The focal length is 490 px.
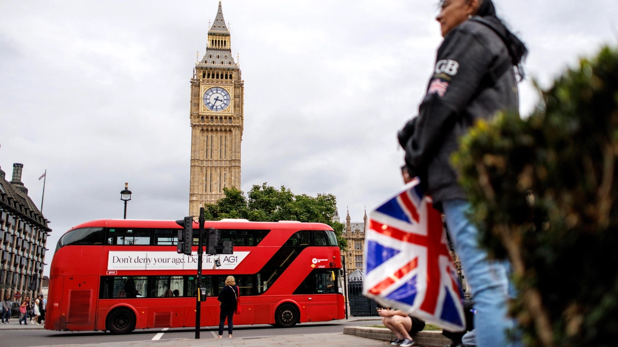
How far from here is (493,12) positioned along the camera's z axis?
2.37 m

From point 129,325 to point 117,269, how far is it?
1.77 m

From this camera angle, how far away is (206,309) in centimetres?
1561

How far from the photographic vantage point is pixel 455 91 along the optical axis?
1.94 m

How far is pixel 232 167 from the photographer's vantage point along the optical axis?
7444 cm

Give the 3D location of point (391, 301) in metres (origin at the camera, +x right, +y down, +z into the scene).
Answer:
(0.33, 0.51, 1.92)

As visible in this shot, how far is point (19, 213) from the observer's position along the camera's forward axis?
54.5 m

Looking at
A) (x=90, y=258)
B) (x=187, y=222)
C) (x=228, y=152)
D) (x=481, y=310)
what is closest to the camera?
(x=481, y=310)

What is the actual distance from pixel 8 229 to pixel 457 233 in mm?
59554

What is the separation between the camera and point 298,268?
16391 mm

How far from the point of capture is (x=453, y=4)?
2.39 m

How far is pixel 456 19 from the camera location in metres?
2.38

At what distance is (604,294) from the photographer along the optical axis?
95 centimetres

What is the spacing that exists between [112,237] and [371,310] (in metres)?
16.2

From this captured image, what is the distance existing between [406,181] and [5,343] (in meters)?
12.3

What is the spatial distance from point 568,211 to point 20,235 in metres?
64.9

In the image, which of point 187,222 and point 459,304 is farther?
point 187,222

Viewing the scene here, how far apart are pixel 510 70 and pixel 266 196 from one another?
43248 mm

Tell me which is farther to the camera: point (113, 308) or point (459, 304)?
point (113, 308)

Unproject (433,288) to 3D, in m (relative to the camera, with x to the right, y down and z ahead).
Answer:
(0.52, 0.48, 2.02)

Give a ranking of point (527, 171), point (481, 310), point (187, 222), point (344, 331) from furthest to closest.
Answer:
point (187, 222) → point (344, 331) → point (481, 310) → point (527, 171)

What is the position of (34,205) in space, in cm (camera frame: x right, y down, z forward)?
(-4067, 471, 7194)

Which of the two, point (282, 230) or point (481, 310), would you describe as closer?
point (481, 310)
